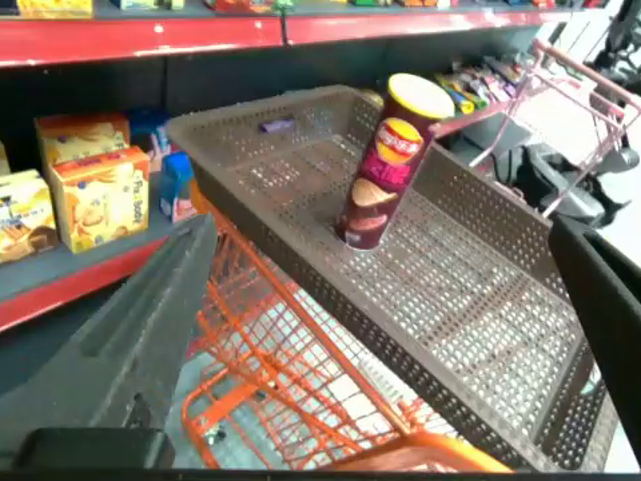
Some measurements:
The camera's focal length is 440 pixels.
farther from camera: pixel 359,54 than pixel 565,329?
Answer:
yes
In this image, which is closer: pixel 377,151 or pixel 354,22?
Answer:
pixel 377,151
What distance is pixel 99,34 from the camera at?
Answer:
roughly 0.483 m
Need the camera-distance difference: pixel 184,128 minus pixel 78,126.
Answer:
roughly -0.212 m
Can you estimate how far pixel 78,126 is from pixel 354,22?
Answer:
roughly 0.477 m
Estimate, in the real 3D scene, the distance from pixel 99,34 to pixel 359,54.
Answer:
roughly 0.774 m
